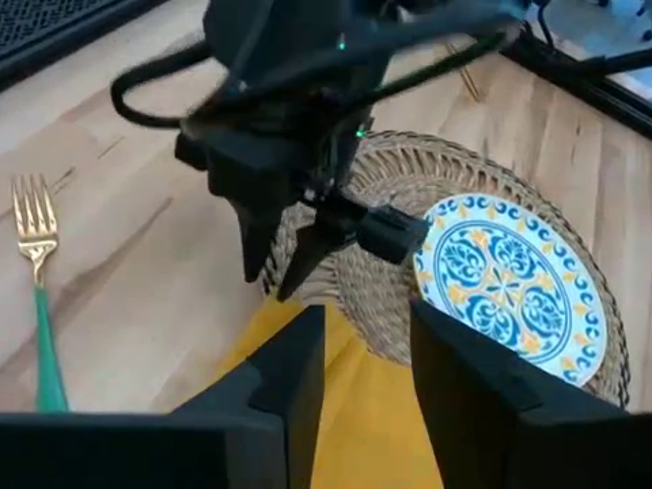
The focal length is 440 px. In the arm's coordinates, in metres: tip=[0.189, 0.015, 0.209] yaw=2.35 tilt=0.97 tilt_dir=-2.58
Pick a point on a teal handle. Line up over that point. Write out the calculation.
Teal handle: pixel (48, 360)
Spot straight below the gripper: (242, 458)
Gap right in the image ≈ -0.133 m
Gap up in the image ≈ 0.052 m
Image right, in the arm's axes = (cos(yaw), sin(yaw)) = (cos(2.35), sin(2.35)) = (-0.703, 0.711)
Image up, in the arm's axes = (-sin(yaw), cos(yaw)) = (-0.711, -0.703)
Move = gap right × image right + gap up × image up = -0.133 × (-0.703, 0.711) + 0.052 × (-0.711, -0.703) = (0.057, -0.131) m
Target = tip + move = (0.189, 0.015) + (0.057, -0.131) = (0.246, -0.116) m
Distance to move = √(0.057² + (-0.131)²) = 0.143 m
Lined up before moving (within 0.02 m)? 0.143 ≥ 0.02, so no
